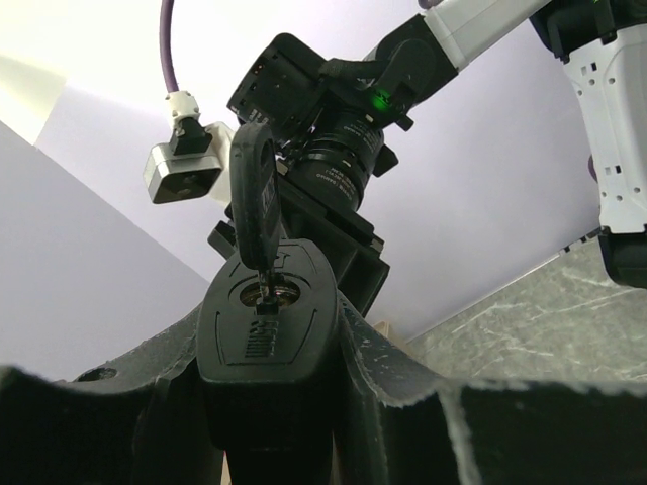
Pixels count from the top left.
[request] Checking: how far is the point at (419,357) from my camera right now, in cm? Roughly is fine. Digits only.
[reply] 87
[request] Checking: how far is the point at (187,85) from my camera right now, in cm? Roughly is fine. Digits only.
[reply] 77
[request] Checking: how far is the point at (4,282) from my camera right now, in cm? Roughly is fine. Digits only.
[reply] 73
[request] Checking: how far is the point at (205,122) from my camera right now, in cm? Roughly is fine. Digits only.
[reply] 80
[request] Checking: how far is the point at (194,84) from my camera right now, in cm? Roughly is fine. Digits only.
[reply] 76
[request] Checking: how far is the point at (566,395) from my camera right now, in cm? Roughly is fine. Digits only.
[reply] 4
